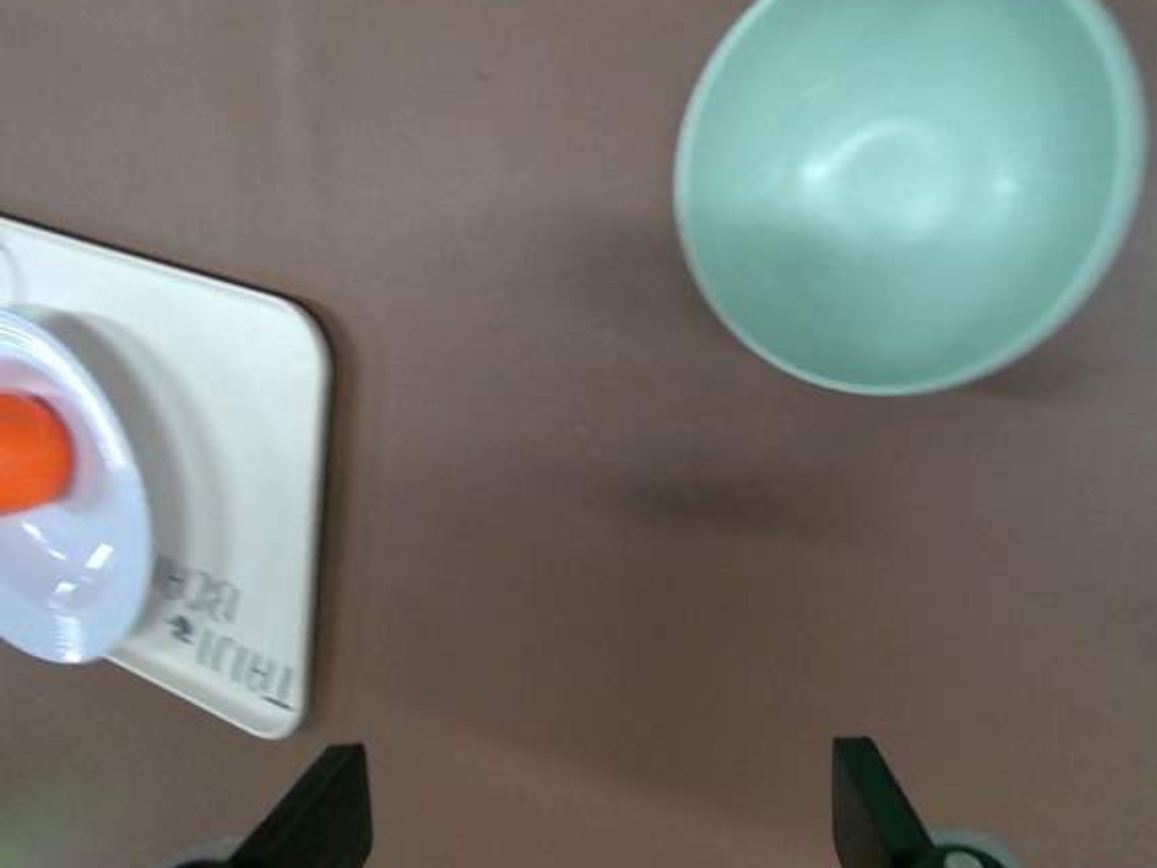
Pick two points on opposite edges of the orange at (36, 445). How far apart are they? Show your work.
Physical span ≈ 6.6 cm
Endpoints: (36, 399), (36, 505)
Span in the image = 505 − 399 = 106 px
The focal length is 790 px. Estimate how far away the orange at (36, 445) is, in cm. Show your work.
Distance from the camera = focal length × physical span ÷ span in the image = 790 × 6.6 ÷ 106 = 49.2 cm
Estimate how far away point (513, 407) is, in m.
0.37
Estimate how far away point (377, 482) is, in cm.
41.3
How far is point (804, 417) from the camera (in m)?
0.32
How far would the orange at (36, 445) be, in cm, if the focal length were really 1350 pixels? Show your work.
Distance from the camera = focal length × physical span ÷ span in the image = 1350 × 6.6 ÷ 106 = 84.1 cm
